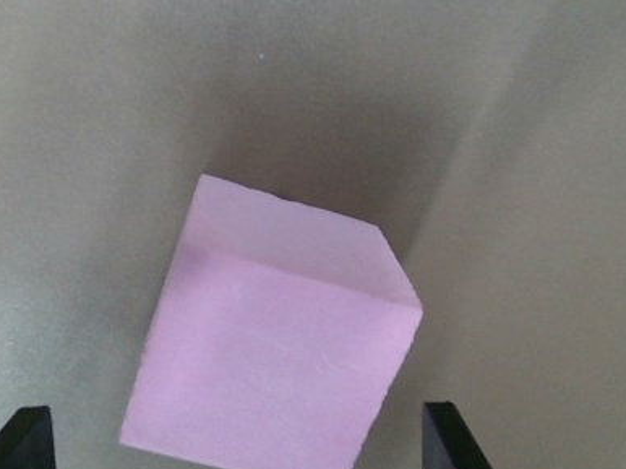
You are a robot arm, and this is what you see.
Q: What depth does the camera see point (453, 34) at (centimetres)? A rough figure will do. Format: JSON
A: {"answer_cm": 19}
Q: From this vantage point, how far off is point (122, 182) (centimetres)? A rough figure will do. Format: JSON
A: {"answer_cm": 20}
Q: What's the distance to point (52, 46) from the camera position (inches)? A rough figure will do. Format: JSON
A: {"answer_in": 7}
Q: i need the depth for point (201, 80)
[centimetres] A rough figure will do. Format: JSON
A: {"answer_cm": 19}
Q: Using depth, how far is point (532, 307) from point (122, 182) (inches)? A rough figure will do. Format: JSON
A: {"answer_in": 6}
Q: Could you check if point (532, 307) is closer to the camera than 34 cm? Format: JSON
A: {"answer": true}
